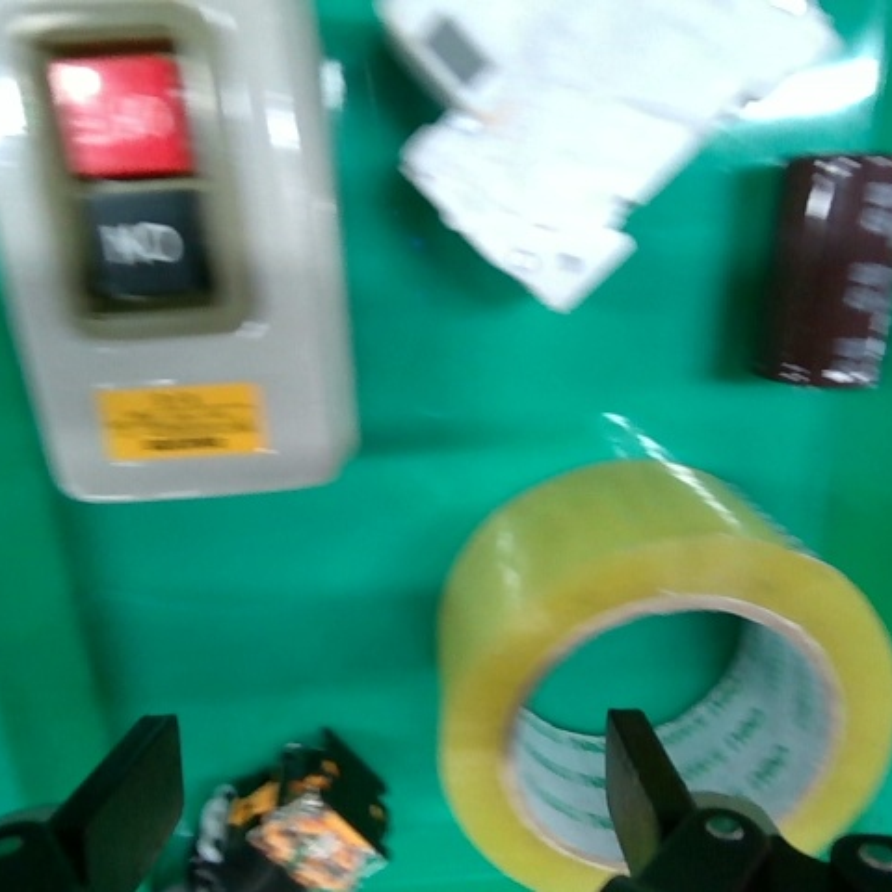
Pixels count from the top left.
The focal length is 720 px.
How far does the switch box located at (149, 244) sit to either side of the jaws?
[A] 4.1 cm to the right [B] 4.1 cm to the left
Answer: B
